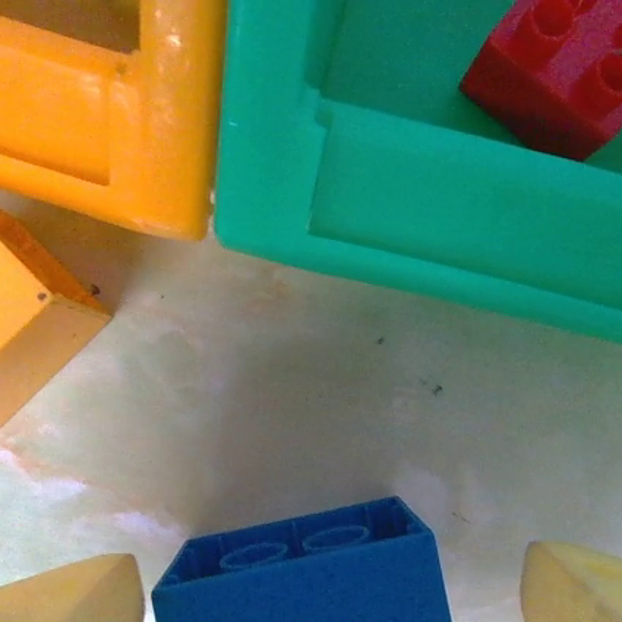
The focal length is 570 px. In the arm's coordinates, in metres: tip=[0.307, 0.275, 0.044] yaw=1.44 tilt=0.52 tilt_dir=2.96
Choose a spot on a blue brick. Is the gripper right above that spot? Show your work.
Blue brick: pixel (302, 599)
Going straight down, the gripper lands at: (330, 571)
Error right in the picture ≈ -0.005 m
Error up in the picture ≈ -0.005 m
Picture right, in the arm's axes = (cos(yaw), sin(yaw)) = (cos(1.44), sin(1.44)) = (0.130, 0.991)
Picture up, in the arm's axes = (-sin(yaw), cos(yaw)) = (-0.991, 0.130)
Move = error right × picture right + error up × picture up = -0.005 × (0.130, 0.991) + (-0.005) × (-0.991, 0.130) = (0.004, -0.006) m
Target = tip + move = (0.307, 0.275) + (0.004, -0.006) = (0.311, 0.269) m
Distance to move = √(0.004² + (-0.006)²) = 0.007 m
Lined up (within 0.02 m)? 0.007 < 0.02, so yes
